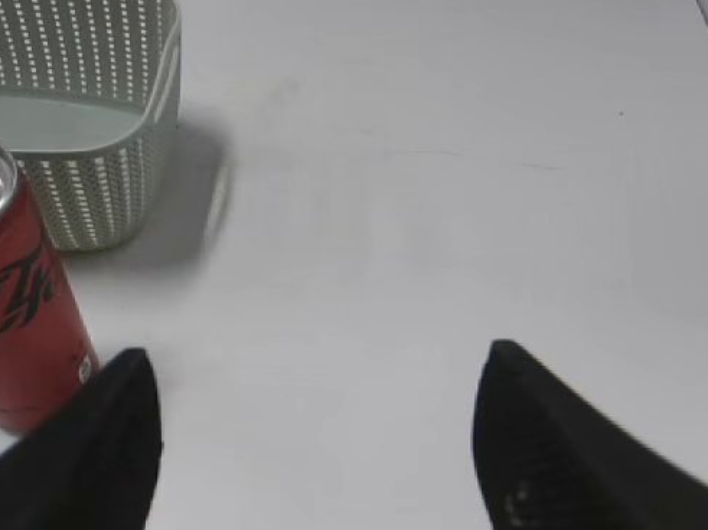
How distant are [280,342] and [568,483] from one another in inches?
10.85

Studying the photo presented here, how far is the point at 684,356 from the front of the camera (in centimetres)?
36.0

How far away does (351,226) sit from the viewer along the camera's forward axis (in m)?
0.41

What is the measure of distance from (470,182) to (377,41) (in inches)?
6.44

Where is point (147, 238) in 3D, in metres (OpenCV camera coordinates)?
(-0.117, -0.015, 0.397)

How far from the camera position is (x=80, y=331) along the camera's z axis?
0.30 meters

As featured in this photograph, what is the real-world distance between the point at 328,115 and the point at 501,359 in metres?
0.38

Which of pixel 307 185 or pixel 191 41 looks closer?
pixel 307 185

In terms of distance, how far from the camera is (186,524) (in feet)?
0.96

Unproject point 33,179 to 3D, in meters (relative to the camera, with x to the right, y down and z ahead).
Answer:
(-0.144, -0.039, 0.315)

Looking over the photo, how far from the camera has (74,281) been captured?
1.232ft

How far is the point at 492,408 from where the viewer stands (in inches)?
4.43

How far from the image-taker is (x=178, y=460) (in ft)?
1.02

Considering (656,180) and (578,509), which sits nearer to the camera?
(578,509)

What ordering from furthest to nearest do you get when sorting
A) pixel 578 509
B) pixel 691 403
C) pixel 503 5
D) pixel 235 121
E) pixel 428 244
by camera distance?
pixel 503 5 > pixel 235 121 > pixel 428 244 > pixel 691 403 > pixel 578 509

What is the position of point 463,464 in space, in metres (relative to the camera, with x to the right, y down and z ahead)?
(0.048, 0.088, 0.317)

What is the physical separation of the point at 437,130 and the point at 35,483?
1.370ft

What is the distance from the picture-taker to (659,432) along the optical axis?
0.33 metres

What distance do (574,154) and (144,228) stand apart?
270mm

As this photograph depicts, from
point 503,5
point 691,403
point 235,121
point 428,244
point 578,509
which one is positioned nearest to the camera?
point 578,509

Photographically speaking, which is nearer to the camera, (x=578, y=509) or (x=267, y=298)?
(x=578, y=509)

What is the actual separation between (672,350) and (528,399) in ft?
0.97

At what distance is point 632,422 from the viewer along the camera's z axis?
33.5 cm
